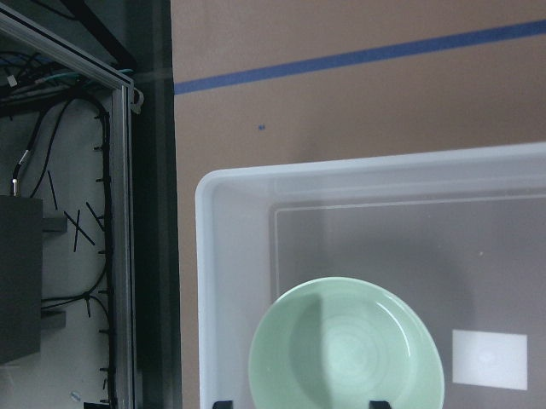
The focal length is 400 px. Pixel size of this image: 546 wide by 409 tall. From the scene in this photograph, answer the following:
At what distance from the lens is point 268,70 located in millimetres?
319

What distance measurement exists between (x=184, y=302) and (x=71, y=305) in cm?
103.5

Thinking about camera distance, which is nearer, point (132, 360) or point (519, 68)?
point (519, 68)

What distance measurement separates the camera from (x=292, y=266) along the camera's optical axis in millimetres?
304

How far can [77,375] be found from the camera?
117.2cm

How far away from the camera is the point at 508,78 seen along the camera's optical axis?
0.883 ft

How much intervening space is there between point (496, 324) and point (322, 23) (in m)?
0.251

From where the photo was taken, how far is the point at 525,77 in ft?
0.873

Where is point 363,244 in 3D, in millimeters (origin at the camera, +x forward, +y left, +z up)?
(290, -66, -28)

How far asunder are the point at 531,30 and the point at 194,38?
25.4 cm

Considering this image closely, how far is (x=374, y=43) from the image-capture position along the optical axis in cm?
29.6

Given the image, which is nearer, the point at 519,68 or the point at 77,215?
the point at 519,68

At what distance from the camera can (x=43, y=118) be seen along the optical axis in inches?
49.66

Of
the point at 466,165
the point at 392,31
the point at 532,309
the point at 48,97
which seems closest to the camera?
the point at 466,165

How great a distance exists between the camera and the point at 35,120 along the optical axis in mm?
1268

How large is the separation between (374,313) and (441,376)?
0.191 ft

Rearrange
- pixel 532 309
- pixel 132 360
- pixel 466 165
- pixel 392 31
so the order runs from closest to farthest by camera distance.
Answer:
pixel 466 165, pixel 532 309, pixel 392 31, pixel 132 360

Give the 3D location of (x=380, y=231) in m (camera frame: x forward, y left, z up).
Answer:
(0.287, -0.078, -0.018)

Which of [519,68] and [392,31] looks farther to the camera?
[392,31]

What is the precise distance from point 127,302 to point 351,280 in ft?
3.440

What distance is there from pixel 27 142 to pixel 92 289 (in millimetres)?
525

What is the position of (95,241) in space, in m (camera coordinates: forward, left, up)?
(1.187, 0.531, -0.104)

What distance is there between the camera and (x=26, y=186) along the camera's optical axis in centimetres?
126.4
